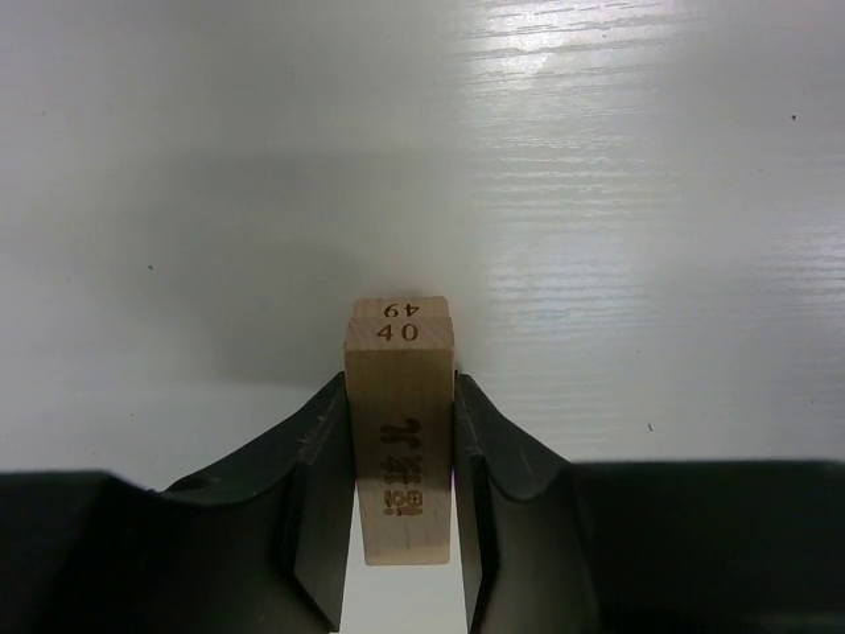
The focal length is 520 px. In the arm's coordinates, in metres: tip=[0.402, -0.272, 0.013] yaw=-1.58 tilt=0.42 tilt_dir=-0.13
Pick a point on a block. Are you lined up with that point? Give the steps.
Block: at (400, 357)
Where the gripper would land: (404, 382)
Offset right in the image ≈ 0.000 m
Offset up in the image ≈ 0.023 m
Image right, in the arm's axes = (cos(yaw), sin(yaw)) = (cos(-1.58), sin(-1.58)) = (-0.009, -1.000)
Image up, in the arm's axes = (-sin(yaw), cos(yaw)) = (1.000, -0.009)
Move = offset right × image right + offset up × image up = 0.000 × (-0.009, -1.000) + 0.023 × (1.000, -0.009) = (0.023, 0.000) m
New position = tip + move = (0.402, -0.272) + (0.023, 0.000) = (0.425, -0.272) m
Distance to move = √(0.023² + 0.000²) = 0.023 m
Lined up (within 0.02 m)? 0.023 ≥ 0.02, so no
